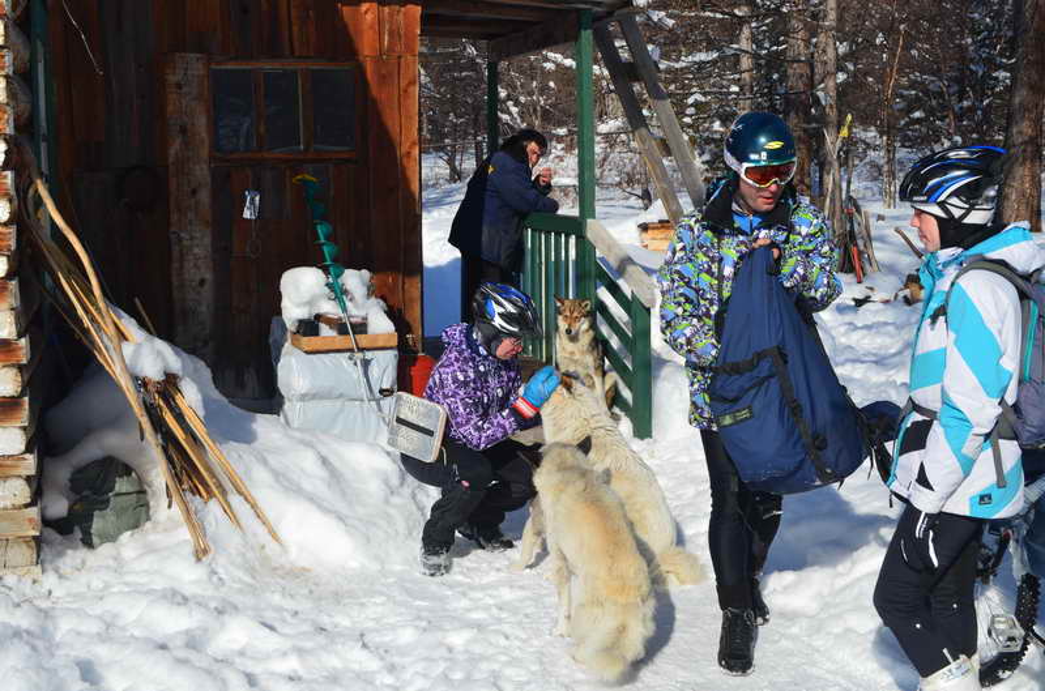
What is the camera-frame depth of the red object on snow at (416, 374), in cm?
739.1
